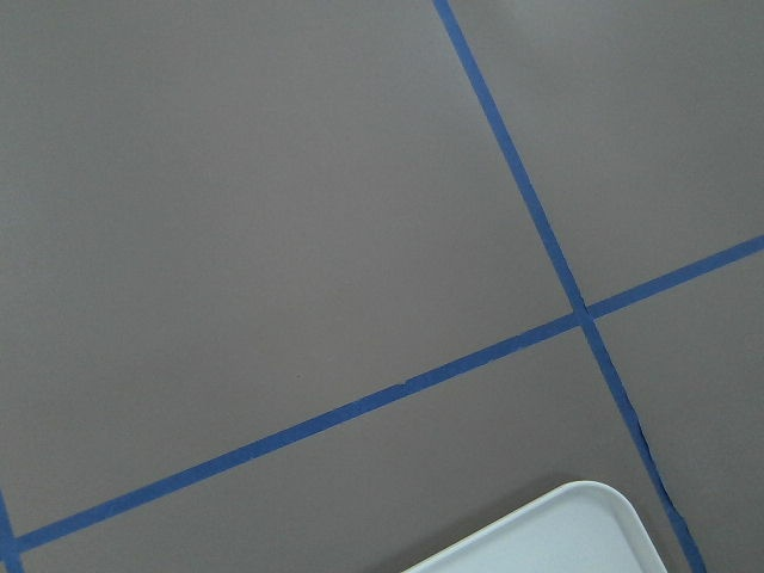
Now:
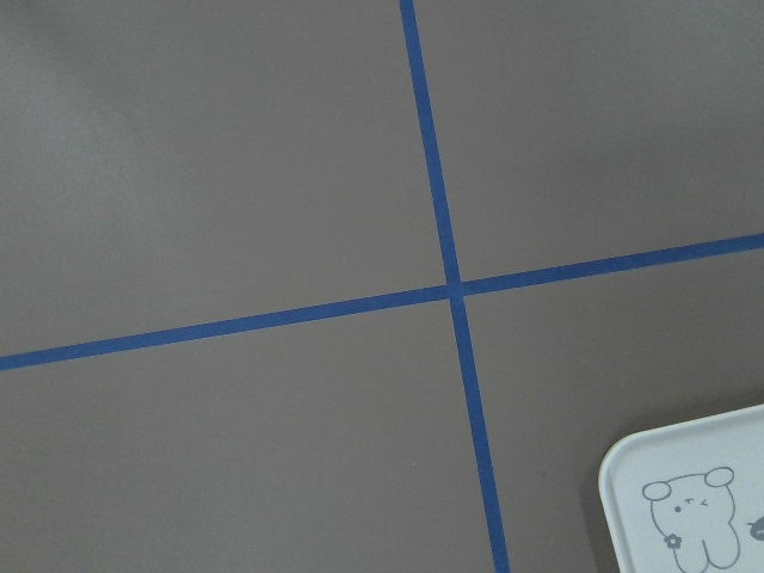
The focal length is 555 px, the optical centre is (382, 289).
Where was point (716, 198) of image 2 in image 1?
[272, 388]
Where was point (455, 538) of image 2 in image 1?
out of view
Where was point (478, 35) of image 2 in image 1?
[4, 260]
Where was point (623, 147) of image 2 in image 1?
[171, 352]
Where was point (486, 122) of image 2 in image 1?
[23, 353]
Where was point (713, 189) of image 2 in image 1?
[267, 378]
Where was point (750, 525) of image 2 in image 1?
out of view
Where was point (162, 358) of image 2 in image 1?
out of view
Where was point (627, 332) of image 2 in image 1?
[200, 554]
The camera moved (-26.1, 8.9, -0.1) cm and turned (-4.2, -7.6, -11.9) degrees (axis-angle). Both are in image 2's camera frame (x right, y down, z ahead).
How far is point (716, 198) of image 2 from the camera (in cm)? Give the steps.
Same point in image 1: (272, 388)
Lens distortion: small
Corrected for the turn = (272, 388) rotated by (4.2, 7.6, 11.9) degrees = (334, 329)
Disparity in x = 334 - 716 = -382 px
Pixels from centre = 334 - 382 = -48 px
Depth = (focal length * move right - pixels from centre * move ahead) / disparity = (555 * (-26.1) - (-48) * (-0.1)) / (-382) = (-14485.5 - 4.8) / (-382) = -14490.3 / (-382) = 37.9 cm
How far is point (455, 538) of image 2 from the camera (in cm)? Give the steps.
Same point in image 1: out of view, so can't triangulate
Estimated depth ~ 36.9 cm
